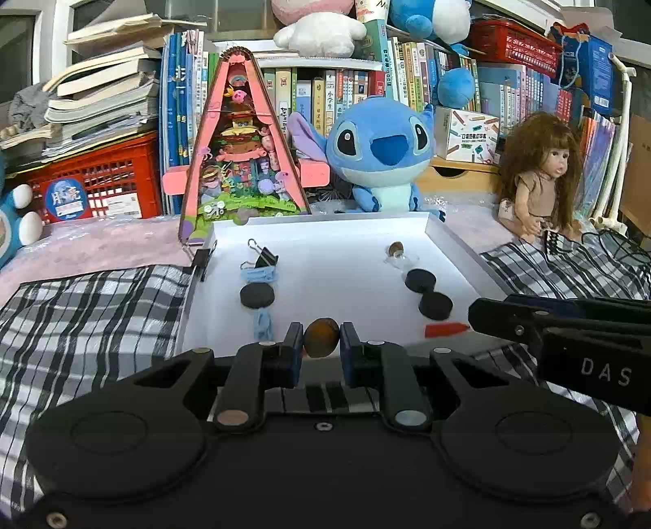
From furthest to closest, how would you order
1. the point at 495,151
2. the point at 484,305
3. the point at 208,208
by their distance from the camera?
the point at 495,151
the point at 208,208
the point at 484,305

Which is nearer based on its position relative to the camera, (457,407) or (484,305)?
(457,407)

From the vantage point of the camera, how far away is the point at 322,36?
412 mm

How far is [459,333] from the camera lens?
0.251 m

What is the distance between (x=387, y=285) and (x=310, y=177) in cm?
18.4

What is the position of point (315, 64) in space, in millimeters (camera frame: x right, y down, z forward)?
(-11, -298, 405)

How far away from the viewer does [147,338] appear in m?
0.223

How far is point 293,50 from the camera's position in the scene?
15.71 inches

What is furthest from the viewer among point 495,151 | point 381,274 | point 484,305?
point 495,151

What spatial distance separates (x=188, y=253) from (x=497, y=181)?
0.566 meters

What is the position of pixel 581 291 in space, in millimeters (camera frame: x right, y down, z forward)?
(358, 48, 305)

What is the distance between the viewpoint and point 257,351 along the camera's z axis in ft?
0.301

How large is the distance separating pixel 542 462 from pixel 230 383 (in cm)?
7.5

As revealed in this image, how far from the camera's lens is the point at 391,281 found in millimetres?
324

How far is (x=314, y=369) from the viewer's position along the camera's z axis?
20.2 centimetres

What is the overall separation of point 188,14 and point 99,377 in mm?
778

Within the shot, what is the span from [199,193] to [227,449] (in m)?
0.364

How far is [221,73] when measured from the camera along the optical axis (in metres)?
0.280

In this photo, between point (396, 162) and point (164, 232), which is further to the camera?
point (164, 232)

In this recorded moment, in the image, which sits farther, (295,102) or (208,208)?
(295,102)

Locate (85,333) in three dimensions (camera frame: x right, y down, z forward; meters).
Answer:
(-0.230, 0.075, 0.219)

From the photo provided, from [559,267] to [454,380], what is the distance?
42.8 cm

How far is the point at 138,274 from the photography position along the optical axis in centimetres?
30.3
